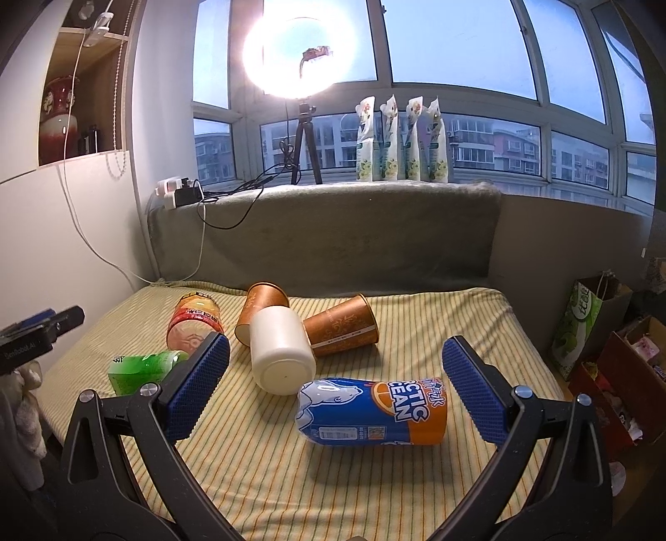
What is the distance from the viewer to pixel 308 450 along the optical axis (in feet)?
0.628

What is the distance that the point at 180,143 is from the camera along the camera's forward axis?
68.8 centimetres

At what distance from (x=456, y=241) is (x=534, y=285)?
0.775 ft

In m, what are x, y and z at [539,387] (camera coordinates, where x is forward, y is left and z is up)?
(0.201, -0.238, -0.145)

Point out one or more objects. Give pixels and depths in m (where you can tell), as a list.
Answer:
- red-orange cup (193,322): 0.281 m
- ring light tripod (305,115)
- copper cups (264,295): 0.364 m
- green cup (141,370): 0.212 m
- grey padded ledge (333,232): 0.483 m
- white cup (281,349): 0.244 m

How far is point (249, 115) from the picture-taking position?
1.092 metres

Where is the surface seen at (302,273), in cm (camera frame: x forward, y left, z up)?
(51.9, 6.6, -2.2)

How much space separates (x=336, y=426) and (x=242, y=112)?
1.345 meters

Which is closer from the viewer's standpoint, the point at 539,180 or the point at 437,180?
the point at 437,180

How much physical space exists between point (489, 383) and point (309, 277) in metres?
0.464

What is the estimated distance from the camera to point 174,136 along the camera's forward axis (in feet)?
2.141

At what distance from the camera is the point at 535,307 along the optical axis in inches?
18.34

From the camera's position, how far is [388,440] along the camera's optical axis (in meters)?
0.166

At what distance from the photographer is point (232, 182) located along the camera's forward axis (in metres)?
1.155

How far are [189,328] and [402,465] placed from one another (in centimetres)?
28.4

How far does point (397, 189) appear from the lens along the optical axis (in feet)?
1.446

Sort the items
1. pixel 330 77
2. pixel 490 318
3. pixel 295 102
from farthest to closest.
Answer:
pixel 295 102 > pixel 330 77 > pixel 490 318

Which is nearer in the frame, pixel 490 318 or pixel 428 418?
pixel 428 418
